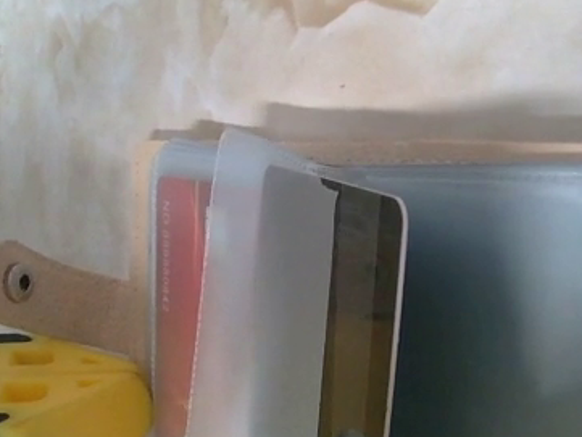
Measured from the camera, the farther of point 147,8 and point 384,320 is point 147,8.
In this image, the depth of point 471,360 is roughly 9.6 cm.
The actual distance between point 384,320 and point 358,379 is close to 1.2 cm.
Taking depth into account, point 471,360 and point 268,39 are 8.4 cm apart.
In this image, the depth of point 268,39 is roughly 14.4 cm.
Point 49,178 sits 24.8 cm from the camera.
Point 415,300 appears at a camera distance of 10.5 cm.
